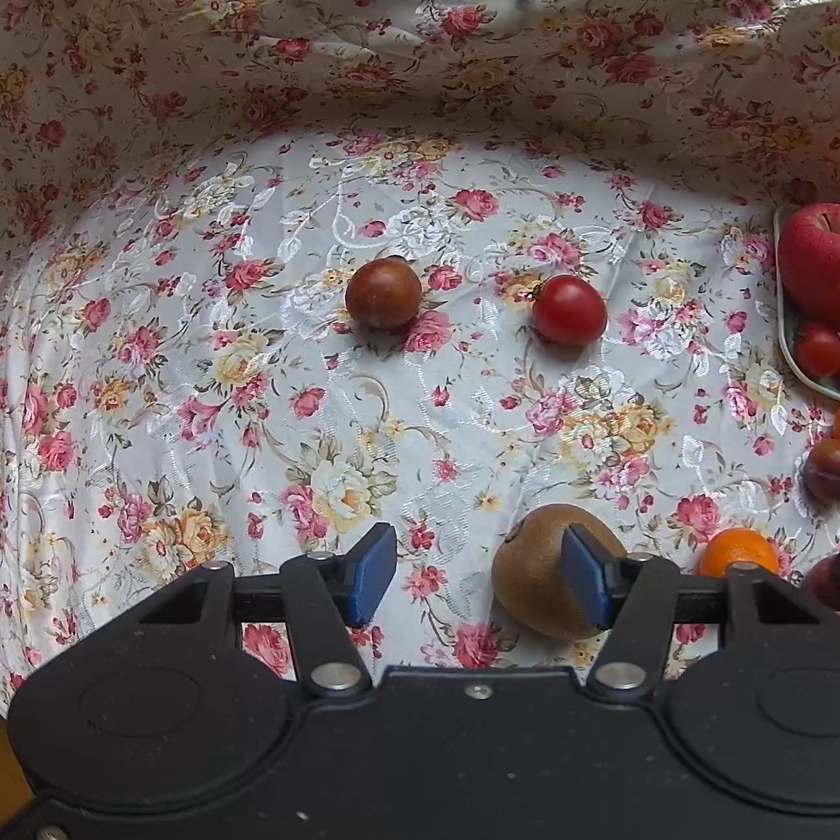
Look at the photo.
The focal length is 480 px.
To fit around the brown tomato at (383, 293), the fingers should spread 3.5 cm.
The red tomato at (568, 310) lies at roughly 21.1 cm from the camera.
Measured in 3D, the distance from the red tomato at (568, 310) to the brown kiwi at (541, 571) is 11.4 cm.
